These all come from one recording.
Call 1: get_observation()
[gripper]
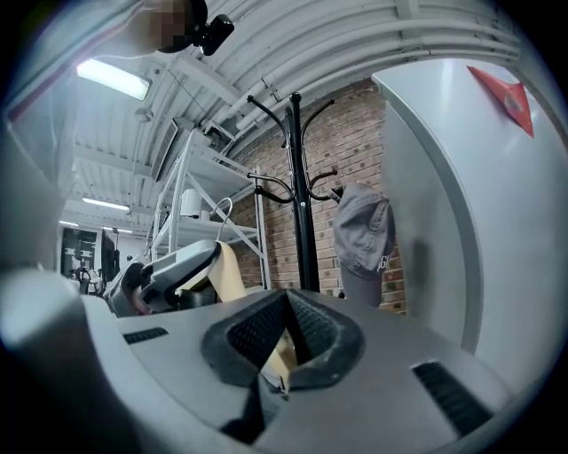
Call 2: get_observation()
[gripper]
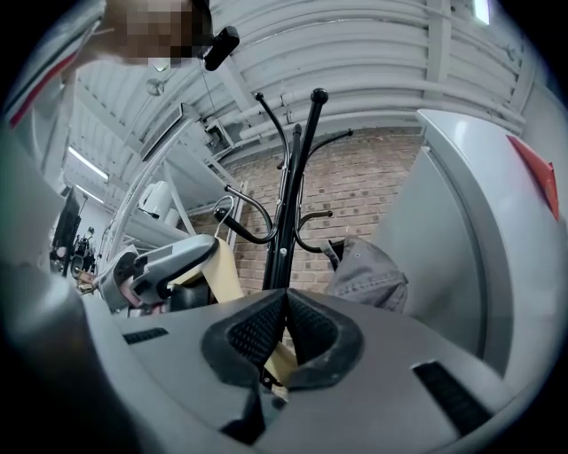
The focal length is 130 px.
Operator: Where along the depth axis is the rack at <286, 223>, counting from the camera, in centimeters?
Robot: approx. 25.1 centimetres
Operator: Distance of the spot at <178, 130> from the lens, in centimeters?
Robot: approx. 112.3 centimetres
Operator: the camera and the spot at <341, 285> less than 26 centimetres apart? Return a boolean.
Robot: true
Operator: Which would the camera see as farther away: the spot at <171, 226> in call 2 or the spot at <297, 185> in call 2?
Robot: the spot at <171, 226> in call 2
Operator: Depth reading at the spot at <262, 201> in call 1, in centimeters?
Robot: approx. 115.6 centimetres
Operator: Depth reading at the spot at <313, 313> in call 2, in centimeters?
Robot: approx. 7.3 centimetres
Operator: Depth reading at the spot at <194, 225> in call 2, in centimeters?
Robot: approx. 123.5 centimetres
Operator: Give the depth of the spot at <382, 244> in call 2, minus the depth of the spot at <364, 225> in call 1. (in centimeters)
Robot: 17.6 centimetres
